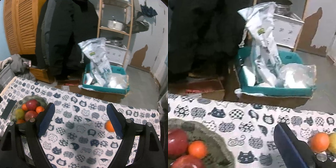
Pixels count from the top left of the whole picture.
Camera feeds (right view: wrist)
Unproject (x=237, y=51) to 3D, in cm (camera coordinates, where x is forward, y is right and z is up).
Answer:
(70.4, -6.1, 14.5)

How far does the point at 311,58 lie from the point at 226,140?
5.558ft

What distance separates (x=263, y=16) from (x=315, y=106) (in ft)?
2.793

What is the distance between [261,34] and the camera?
0.582 meters

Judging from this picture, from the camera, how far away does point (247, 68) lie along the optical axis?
71.1 cm

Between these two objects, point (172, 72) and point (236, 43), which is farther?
point (236, 43)

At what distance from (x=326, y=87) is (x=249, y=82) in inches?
42.86

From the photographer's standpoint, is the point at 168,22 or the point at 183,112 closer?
the point at 183,112

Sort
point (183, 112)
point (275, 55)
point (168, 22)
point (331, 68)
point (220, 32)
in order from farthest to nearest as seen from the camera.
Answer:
point (331, 68) → point (275, 55) → point (220, 32) → point (168, 22) → point (183, 112)

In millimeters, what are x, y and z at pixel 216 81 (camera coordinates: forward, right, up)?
(856, -194, 14)

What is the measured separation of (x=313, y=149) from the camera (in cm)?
42.7

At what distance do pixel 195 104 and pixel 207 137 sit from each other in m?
0.108

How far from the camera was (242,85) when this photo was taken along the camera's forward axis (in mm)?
631

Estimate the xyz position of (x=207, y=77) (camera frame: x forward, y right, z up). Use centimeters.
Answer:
(87.7, -24.7, 3.7)

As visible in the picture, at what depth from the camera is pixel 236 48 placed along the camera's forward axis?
67.7cm

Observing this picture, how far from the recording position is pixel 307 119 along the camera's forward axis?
1.666 feet

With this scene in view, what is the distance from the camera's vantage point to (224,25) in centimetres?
60.2

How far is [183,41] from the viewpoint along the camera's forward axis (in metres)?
0.521

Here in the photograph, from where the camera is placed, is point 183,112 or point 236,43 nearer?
point 183,112

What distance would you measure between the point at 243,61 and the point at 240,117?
368mm

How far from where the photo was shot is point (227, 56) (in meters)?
0.692

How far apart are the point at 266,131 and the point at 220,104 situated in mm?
150

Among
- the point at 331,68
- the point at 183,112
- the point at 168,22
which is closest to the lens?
the point at 183,112
